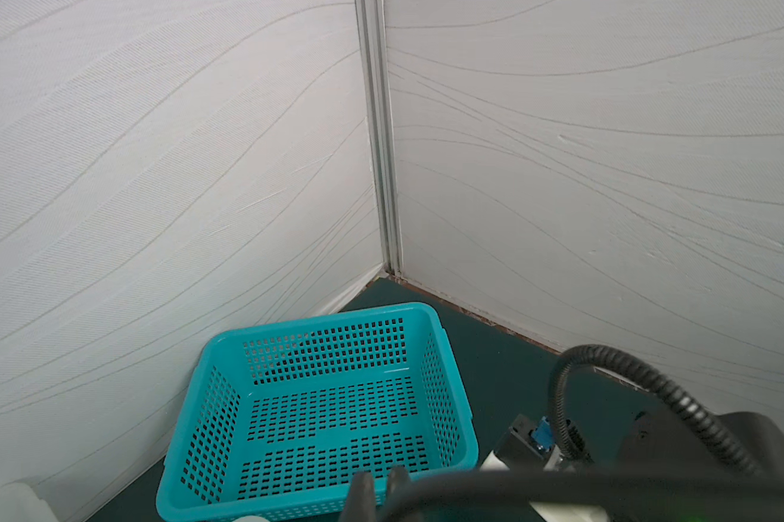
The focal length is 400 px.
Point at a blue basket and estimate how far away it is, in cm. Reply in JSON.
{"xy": [319, 399], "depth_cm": 63.0}
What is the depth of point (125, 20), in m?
0.410
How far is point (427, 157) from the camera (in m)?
0.720
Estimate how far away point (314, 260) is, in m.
0.733
